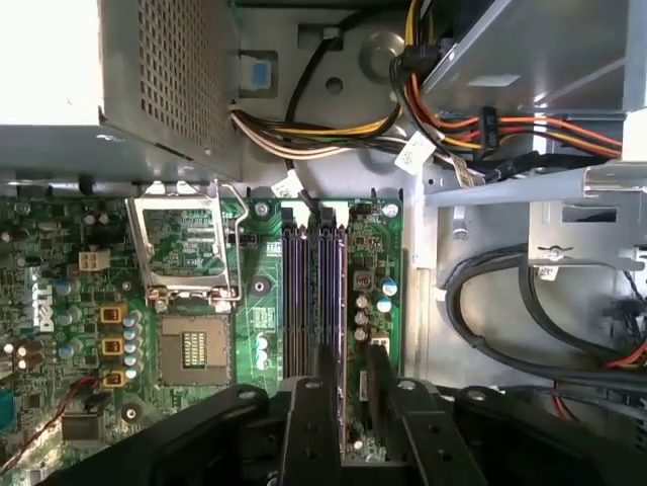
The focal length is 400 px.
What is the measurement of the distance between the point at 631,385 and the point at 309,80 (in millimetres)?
243

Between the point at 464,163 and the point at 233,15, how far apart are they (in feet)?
0.487

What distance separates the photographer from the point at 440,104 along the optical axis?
19.6cm

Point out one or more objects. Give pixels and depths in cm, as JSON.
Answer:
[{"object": "green motherboard", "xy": [82, 305], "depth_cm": 22.5}, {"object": "thin dark RAM stick", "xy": [343, 305], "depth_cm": 21.5}]

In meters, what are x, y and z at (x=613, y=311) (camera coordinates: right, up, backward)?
(0.180, -0.040, -0.246)

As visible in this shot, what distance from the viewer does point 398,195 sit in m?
0.234

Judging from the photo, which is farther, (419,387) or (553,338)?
(553,338)

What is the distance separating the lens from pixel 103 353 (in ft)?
0.722

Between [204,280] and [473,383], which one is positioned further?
[473,383]

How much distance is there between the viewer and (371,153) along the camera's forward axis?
0.233 metres

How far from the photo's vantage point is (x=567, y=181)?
0.096 meters

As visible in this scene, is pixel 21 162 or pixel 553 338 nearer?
pixel 21 162

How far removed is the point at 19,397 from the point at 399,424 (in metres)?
0.240

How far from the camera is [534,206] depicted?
0.604ft

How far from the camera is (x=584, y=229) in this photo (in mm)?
186

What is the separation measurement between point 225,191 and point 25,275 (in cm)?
12.7

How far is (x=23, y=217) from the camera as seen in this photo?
0.220 m

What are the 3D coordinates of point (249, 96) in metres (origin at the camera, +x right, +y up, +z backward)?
(-0.043, 0.086, -0.227)
